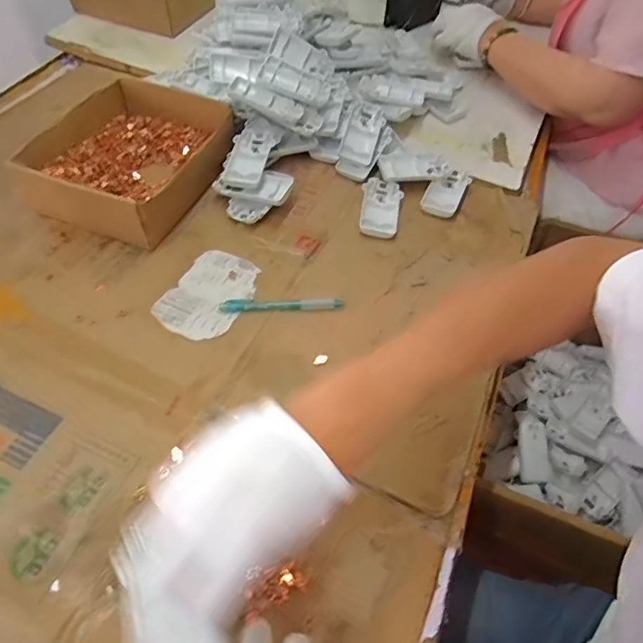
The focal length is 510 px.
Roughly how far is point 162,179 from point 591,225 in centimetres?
64.3

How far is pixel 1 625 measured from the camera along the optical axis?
1.236ft

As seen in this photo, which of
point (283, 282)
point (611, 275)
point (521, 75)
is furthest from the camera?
point (521, 75)

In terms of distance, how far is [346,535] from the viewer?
0.420m

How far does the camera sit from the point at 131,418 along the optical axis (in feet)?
1.540

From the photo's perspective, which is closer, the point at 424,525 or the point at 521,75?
the point at 424,525

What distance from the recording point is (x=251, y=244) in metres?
0.601

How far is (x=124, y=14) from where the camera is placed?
839 mm

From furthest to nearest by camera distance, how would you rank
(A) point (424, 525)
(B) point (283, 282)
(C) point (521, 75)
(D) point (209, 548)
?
(C) point (521, 75)
(B) point (283, 282)
(A) point (424, 525)
(D) point (209, 548)

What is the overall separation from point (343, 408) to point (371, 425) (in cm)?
3.0

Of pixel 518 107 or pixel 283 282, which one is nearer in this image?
pixel 283 282

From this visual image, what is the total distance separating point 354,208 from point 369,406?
26.3 cm

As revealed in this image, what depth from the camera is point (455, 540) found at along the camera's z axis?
1.410ft

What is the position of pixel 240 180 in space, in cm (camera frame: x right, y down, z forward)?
(-9.7, -17.1, 61.8)

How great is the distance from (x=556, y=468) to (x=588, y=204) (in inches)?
16.00

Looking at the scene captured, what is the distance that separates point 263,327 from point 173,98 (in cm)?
35.0

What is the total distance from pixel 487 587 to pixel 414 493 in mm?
169

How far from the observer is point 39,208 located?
0.601m

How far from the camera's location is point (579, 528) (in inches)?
21.60

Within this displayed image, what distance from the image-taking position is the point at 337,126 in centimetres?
68.7

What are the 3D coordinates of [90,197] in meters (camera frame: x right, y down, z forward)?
(-0.242, -0.131, 0.541)

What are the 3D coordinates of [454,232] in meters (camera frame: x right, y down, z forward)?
(0.165, -0.110, 0.630)

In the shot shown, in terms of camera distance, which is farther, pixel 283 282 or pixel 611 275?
pixel 283 282
